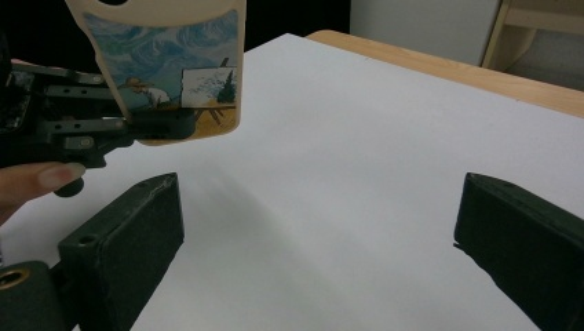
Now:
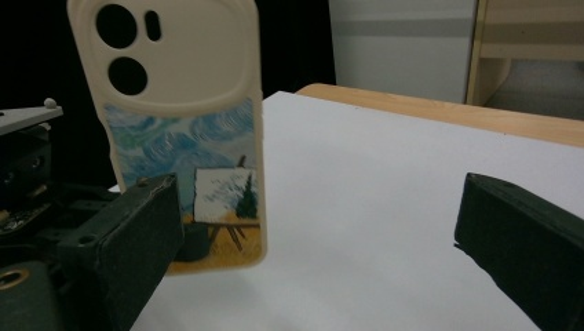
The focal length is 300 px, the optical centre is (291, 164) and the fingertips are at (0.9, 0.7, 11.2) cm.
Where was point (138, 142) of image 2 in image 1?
[125, 49]
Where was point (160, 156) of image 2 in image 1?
[148, 60]
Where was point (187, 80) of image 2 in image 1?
out of view
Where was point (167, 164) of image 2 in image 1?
[155, 67]
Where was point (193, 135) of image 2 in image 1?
[180, 43]
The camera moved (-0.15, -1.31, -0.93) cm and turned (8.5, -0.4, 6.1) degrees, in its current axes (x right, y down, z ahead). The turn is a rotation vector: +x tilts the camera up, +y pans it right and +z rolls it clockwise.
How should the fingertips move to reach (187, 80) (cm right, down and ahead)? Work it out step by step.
Same point in image 1: out of view, so can't triangulate
Depth: about 14.0 cm
Right of the camera = (x - centre x) * depth / focal length = (187 - 291) * 14.0 / 300 = -4.9 cm
Down from the camera = (y - centre y) * depth / focal length = (80 - 164) * 14.0 / 300 = -3.9 cm
From the fingertips = (right, down, depth) - fingertips = (-4.9, -3.9, 14.0) - (0.9, 0.7, 11.2) = (-5.8, -4.6, 2.8) cm
Is that point where the fingertips would close? no
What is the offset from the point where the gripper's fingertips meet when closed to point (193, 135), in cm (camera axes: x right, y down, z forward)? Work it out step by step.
Same point in image 1: (180, 43)
Lens distortion: small
Without the rotation = (180, 43) rotated by (-8.5, 0.4, -6.1) degrees = (178, 104)
Shift in y = 104 - 135 = -31 px
Pixels from centre = 104 - 164 = -60 px
Depth = (focal length * move down - pixels from centre * move ahead) / shift = (300 * (-1.31) - (-60) * (-0.93)) / (-31) = (-393 - 55.8) / (-31) = -448.8 / (-31) = 14.5 cm
Right of the camera = (x - centre x) * depth / focal length = (193 - 291) * 14.5 / 300 = -4.7 cm
Down from the camera = (y - centre y) * depth / focal length = (135 - 164) * 14.5 / 300 = -1.4 cm
From the fingertips = (right, down, depth) - fingertips = (-4.7, -1.4, 14.5) - (0.9, 0.7, 11.2) = (-5.6, -2.1, 3.3) cm
Is that point where the fingertips would close? no
